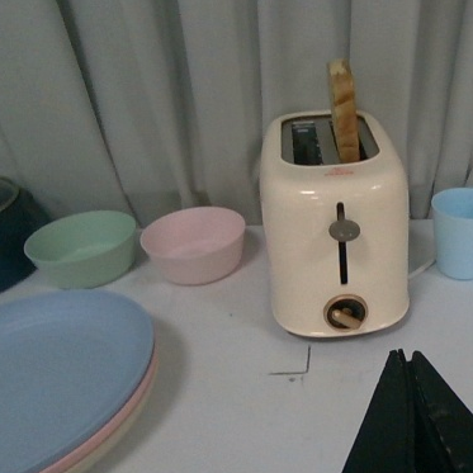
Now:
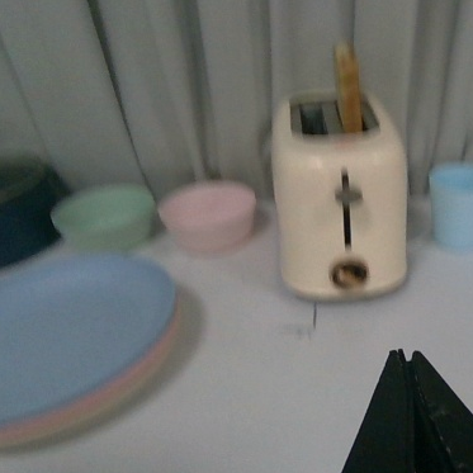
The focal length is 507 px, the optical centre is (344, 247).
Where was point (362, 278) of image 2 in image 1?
[359, 317]
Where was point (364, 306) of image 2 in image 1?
[362, 343]
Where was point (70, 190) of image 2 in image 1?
[47, 216]
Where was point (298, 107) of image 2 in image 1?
[290, 128]
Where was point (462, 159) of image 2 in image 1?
[466, 178]
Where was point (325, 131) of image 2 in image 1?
[319, 155]
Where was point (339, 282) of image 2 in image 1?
[334, 321]
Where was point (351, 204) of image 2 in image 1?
[348, 238]
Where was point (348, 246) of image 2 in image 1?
[344, 283]
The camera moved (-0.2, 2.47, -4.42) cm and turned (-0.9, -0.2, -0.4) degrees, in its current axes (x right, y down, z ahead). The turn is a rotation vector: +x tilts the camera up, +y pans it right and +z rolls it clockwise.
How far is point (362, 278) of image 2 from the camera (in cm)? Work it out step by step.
Match in image 1: (359, 317)
Lens distortion: small
Corrected for the turn = (359, 317) rotated by (0.9, 0.2, 0.4) degrees = (360, 309)
Parallax in y = 309 - 278 = 31 px
Pixels from centre = 309 - 247 = 62 px
Depth = (focal length * move down - pixels from centre * move ahead) / parallax = (507 * 2.47 - 62 * (-4.42)) / 31 = (1252.29 - (-274.04)) / 31 = 1526.33 / 31 = 49.2 cm
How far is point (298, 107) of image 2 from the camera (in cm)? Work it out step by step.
Match in image 1: (290, 128)
Lens distortion: small
Corrected for the turn = (290, 128) rotated by (0.9, 0.2, 0.4) degrees = (292, 119)
Parallax in y = 119 - 107 = 12 px
Pixels from centre = 119 - 247 = -128 px
Depth = (focal length * move down - pixels from centre * move ahead) / parallax = (507 * 2.47 - (-128) * (-4.42)) / 12 = (1252.29 - 565.76) / 12 = 686.53 / 12 = 57.2 cm
